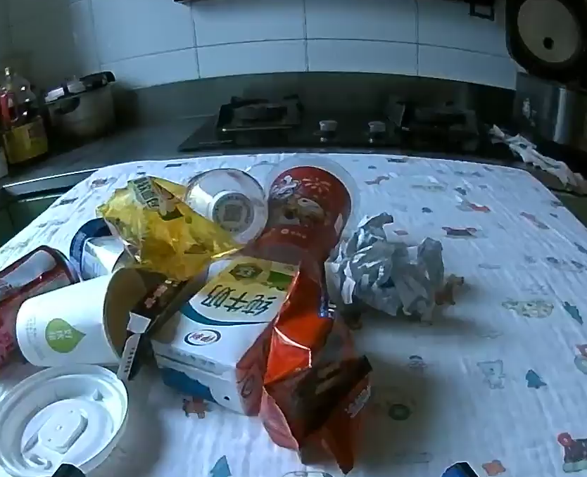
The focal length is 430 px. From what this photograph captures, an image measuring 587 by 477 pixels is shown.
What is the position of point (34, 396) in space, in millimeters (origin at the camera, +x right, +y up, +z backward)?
(-174, -97, -238)

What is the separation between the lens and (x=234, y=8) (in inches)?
46.51

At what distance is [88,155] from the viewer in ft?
3.292

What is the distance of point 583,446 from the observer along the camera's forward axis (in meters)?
0.201

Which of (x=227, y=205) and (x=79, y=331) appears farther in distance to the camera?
(x=227, y=205)

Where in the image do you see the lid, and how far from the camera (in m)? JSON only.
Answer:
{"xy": [58, 421], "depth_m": 0.225}

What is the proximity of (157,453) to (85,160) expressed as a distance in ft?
2.966

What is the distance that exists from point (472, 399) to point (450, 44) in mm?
1236

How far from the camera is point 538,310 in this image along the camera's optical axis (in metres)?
0.327

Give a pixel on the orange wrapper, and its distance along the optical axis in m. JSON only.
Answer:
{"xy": [313, 372], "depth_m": 0.198}

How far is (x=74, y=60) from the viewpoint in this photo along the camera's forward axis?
123.7 centimetres

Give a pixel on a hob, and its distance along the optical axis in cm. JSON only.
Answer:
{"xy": [298, 126], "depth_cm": 103.5}

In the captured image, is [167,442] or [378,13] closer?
[167,442]

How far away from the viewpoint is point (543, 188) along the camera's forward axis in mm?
630

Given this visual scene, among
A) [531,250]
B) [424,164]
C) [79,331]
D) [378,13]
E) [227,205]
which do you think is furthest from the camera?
[378,13]

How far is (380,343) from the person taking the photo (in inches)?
11.59

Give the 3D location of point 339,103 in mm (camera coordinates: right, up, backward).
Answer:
(142, 418, -1279)

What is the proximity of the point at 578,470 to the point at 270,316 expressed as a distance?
0.212m

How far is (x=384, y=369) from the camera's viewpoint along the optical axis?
10.69 inches

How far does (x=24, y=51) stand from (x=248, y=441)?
5.087 feet
